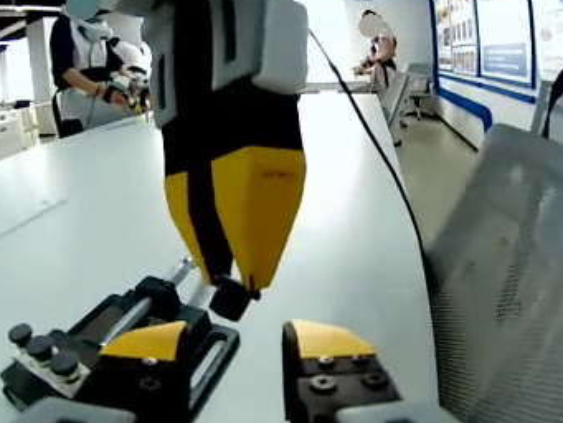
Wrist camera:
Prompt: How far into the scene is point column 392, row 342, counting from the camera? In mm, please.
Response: 250mm

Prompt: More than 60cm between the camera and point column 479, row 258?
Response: no

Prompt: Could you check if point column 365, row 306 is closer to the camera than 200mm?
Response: no

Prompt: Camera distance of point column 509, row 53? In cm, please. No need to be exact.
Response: 214cm

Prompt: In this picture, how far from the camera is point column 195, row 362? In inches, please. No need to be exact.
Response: 9in

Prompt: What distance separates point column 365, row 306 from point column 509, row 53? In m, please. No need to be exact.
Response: 2.87m

